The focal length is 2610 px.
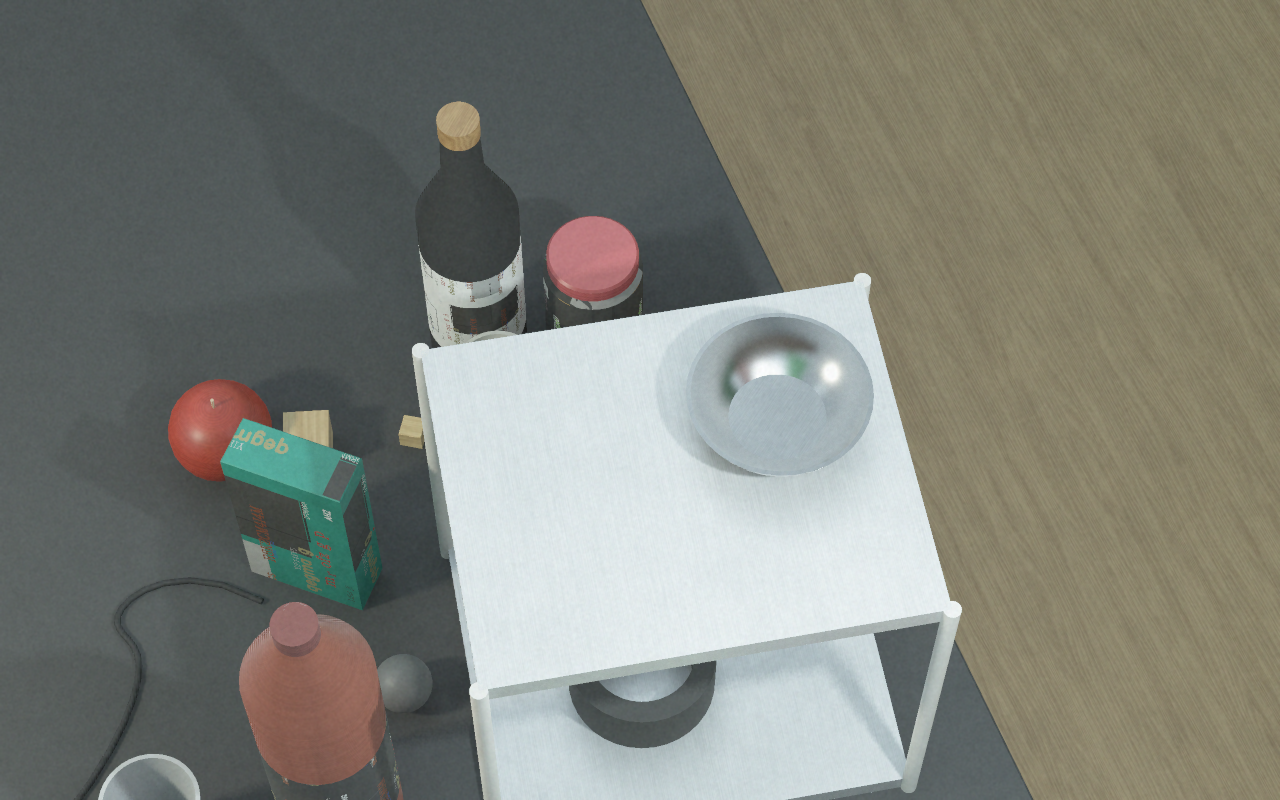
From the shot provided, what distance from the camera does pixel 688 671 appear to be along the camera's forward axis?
6.261 ft

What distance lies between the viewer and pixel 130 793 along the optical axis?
5.964ft

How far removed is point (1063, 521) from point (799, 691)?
856 mm

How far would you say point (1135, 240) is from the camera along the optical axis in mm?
2862

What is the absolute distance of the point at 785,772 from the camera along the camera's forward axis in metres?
1.869

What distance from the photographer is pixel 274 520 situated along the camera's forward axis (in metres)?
1.866

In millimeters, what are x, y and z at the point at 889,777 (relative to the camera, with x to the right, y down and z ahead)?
(179, 271, 1868)

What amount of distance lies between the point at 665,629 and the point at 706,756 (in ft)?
0.937

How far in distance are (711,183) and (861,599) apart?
1.981ft

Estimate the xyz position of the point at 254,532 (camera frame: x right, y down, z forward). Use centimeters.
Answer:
(-28.1, 9.7, 189.8)

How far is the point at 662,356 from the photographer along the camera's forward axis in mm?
1714

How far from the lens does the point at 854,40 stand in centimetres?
299.8

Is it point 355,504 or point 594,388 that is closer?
point 594,388

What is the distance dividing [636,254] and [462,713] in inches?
14.60

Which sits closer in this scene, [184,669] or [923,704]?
[923,704]

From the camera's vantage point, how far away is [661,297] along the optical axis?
82.19 inches

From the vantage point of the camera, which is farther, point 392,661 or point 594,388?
point 392,661

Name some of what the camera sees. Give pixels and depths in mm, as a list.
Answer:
- box (303, 513): 1836 mm
